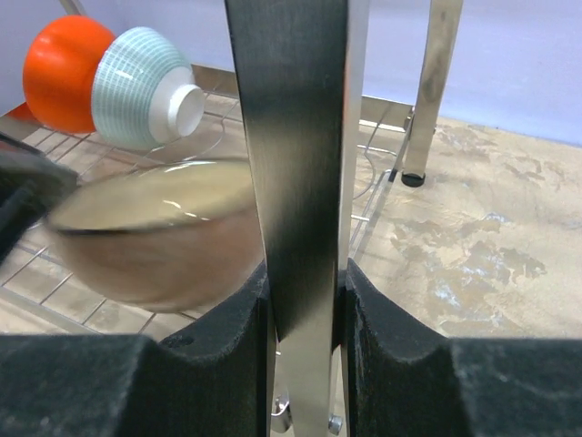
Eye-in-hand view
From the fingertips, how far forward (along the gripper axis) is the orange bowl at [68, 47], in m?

0.243 metres

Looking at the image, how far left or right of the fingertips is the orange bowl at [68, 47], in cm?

left 20.6 centimetres

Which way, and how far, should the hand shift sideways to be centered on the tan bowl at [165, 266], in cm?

left 7.0 centimetres

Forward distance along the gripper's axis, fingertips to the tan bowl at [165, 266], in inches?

0.9 inches

